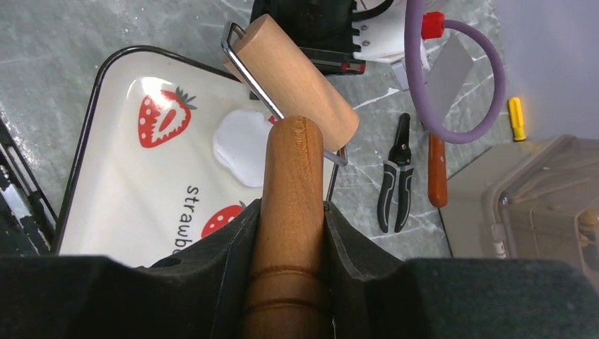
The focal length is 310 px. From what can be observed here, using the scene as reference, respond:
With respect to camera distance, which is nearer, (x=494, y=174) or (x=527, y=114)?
(x=494, y=174)

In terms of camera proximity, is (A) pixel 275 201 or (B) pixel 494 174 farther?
(B) pixel 494 174

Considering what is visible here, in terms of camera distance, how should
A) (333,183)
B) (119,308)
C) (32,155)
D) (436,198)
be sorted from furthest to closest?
(333,183), (436,198), (32,155), (119,308)

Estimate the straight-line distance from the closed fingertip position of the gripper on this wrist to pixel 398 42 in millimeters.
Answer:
180

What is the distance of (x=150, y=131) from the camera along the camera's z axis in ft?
0.980

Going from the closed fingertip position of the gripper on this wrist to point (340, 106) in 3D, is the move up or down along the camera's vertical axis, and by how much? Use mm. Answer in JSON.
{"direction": "up", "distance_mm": 59}

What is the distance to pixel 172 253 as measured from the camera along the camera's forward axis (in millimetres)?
315

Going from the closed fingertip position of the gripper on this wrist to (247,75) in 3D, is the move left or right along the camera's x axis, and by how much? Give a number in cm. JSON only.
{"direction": "left", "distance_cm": 2.7}

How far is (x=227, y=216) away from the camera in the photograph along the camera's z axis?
13.39 inches

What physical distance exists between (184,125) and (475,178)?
1.353ft

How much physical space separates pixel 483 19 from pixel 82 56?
23.25 inches

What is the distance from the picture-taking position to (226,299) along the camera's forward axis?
72 mm

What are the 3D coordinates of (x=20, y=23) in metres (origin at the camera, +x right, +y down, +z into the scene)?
(-0.235, -0.119, 0.252)

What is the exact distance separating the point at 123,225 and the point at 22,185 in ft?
0.278

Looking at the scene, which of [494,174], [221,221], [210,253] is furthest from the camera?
[494,174]

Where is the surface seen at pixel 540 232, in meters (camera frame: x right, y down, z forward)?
(0.286, 0.079, 0.369)

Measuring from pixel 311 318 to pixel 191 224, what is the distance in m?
0.261

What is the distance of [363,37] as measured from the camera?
0.839 feet

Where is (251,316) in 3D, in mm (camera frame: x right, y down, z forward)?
(-16, 44, 92)

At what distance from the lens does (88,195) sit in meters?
0.279

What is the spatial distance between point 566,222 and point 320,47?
33.6cm

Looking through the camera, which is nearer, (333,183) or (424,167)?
(333,183)

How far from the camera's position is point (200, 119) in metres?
0.319

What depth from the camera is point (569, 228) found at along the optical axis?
339mm

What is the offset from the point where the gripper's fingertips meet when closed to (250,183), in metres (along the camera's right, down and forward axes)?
(-0.056, -0.001, 0.198)

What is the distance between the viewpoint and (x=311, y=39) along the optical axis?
243 millimetres

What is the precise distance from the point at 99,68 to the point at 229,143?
137 millimetres
